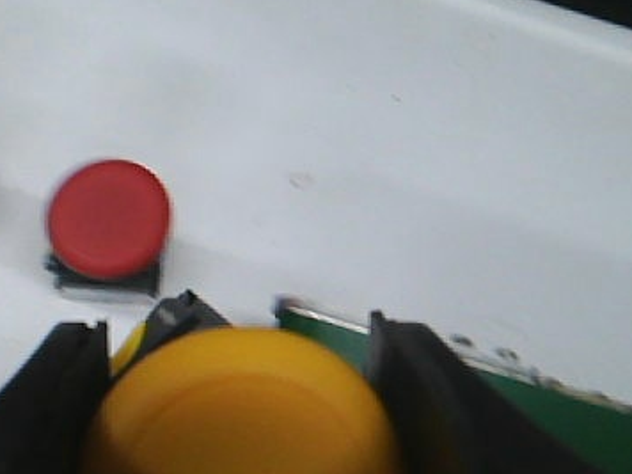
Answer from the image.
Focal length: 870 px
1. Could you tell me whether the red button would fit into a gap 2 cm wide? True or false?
False
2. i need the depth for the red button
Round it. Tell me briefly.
From the viewpoint of this photo, the red button is 26 cm away.
